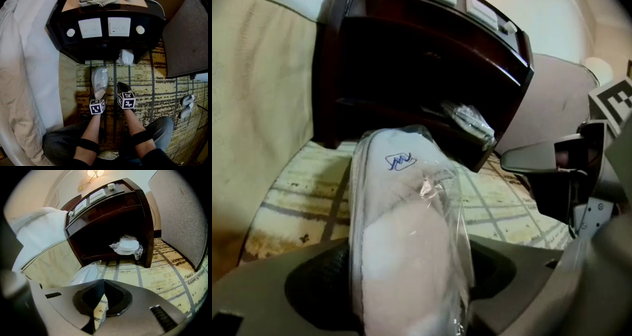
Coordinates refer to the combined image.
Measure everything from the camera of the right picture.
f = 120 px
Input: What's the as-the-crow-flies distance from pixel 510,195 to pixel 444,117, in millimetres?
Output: 355
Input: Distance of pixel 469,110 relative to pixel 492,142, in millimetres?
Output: 102
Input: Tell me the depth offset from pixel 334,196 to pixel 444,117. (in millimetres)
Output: 203
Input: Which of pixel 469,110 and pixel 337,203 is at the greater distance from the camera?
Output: pixel 469,110
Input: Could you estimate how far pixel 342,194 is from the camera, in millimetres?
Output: 181
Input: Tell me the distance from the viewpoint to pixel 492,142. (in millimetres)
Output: 291
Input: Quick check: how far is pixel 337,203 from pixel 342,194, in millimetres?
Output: 21
